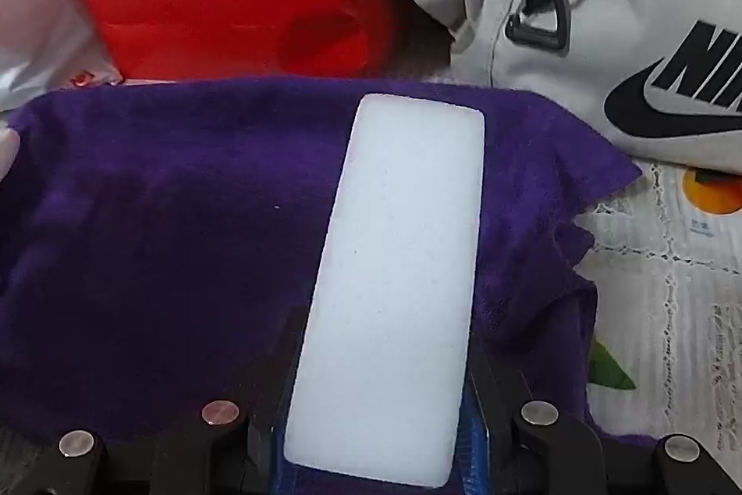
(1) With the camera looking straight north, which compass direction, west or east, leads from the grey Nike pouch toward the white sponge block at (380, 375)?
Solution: west
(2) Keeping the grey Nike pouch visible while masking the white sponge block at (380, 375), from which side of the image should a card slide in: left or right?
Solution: left
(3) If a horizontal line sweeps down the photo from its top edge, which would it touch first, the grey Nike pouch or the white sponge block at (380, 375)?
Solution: the grey Nike pouch
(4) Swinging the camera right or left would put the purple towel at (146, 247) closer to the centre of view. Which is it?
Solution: left
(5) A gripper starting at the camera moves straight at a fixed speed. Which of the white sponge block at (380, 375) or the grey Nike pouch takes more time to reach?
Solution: the grey Nike pouch
